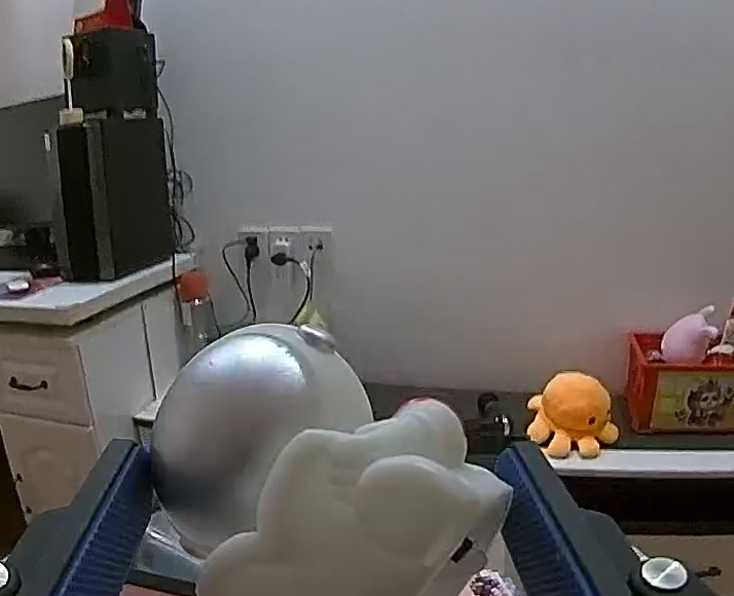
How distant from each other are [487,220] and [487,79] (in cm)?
32.8

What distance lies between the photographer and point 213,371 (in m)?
0.110

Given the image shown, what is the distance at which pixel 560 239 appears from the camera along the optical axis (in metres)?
1.431

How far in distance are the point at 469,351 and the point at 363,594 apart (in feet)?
4.881

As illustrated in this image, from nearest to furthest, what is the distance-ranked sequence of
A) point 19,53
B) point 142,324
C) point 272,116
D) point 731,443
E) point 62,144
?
point 731,443 < point 62,144 < point 142,324 < point 272,116 < point 19,53

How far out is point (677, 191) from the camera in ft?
4.395

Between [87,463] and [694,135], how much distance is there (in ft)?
5.071

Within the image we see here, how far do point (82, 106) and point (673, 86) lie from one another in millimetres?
1364

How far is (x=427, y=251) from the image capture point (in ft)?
4.957

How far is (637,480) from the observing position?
1.135 meters

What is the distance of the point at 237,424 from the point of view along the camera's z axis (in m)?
0.103

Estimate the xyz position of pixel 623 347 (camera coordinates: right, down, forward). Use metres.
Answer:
(0.625, 0.121, 1.455)

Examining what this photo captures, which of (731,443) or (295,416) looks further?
(731,443)

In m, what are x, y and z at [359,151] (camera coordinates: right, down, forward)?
(-0.016, -0.349, 1.491)

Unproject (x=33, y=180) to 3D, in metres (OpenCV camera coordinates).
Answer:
(-0.901, -0.321, 1.534)

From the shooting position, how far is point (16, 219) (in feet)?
5.167

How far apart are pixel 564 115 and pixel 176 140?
3.232 ft

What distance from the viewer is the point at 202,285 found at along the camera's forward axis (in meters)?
1.545

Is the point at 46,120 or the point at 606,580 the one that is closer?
the point at 606,580

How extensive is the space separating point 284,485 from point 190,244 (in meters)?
1.640

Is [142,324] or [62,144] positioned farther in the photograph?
[142,324]

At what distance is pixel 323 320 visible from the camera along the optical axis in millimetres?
1567

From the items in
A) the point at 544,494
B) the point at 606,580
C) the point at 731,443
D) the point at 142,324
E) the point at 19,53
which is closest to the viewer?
the point at 606,580
